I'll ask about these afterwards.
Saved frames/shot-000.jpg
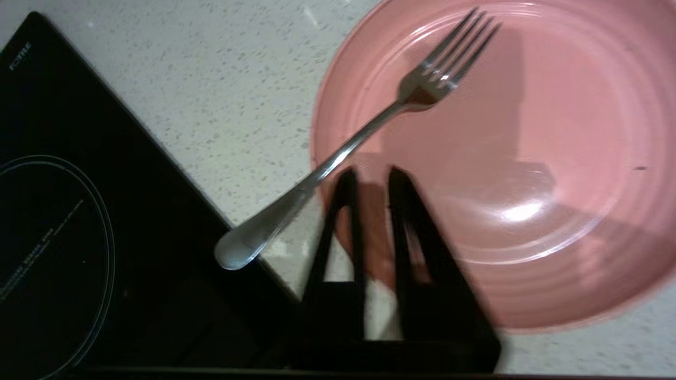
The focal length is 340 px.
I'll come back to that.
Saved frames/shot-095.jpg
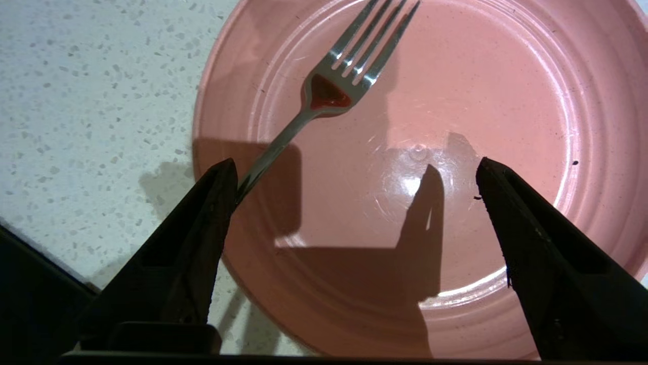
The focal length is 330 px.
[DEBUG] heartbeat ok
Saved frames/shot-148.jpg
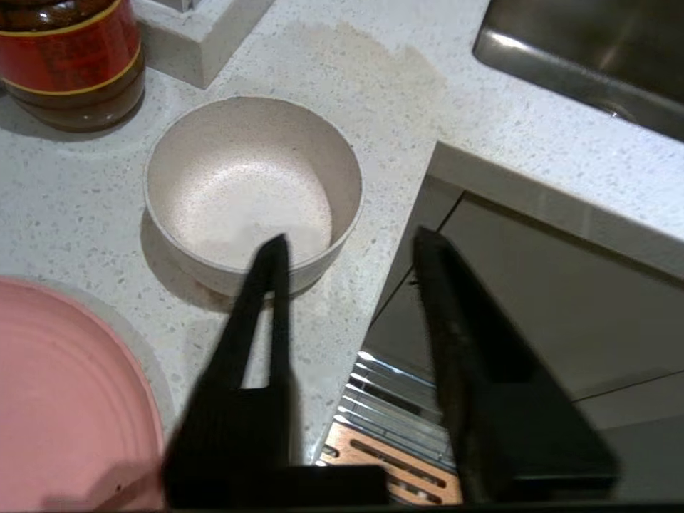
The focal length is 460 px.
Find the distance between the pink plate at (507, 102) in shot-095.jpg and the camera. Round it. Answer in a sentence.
The pink plate at (507, 102) in shot-095.jpg sits 15 cm from the camera.
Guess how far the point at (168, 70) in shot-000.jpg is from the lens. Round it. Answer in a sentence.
Along the camera's viewing axis, the point at (168, 70) in shot-000.jpg is 24 cm out.
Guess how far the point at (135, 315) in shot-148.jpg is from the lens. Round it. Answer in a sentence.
The point at (135, 315) in shot-148.jpg has a depth from the camera of 25 cm.
